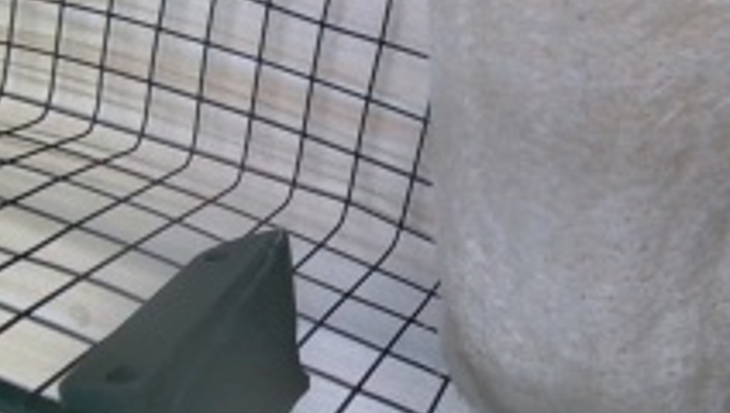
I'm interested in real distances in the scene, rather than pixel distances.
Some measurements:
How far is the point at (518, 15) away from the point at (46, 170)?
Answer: A straight line from the point at (518, 15) to the point at (46, 170) would be 6.5 in long.
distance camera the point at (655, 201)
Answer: Along the camera's viewing axis, the point at (655, 201) is 2.8 in out.
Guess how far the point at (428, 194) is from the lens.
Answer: Seen from the camera, the point at (428, 194) lies at a depth of 6.5 in.
